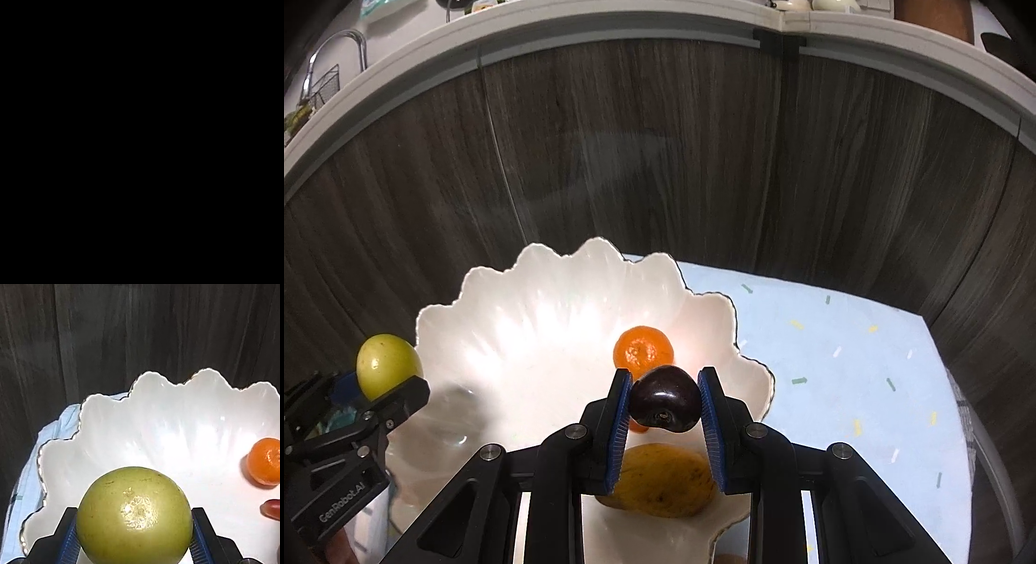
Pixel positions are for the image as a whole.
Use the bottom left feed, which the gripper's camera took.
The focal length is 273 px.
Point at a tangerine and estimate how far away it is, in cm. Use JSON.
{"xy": [269, 462], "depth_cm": 22.4}
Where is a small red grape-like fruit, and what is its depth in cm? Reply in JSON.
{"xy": [276, 510], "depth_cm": 21.2}
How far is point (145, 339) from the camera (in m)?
0.417
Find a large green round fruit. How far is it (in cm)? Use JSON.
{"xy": [134, 523], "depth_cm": 8.9}
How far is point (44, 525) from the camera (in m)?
0.150
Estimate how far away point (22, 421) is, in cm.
37.5
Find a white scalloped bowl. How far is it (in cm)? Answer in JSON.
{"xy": [181, 413], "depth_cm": 25.8}
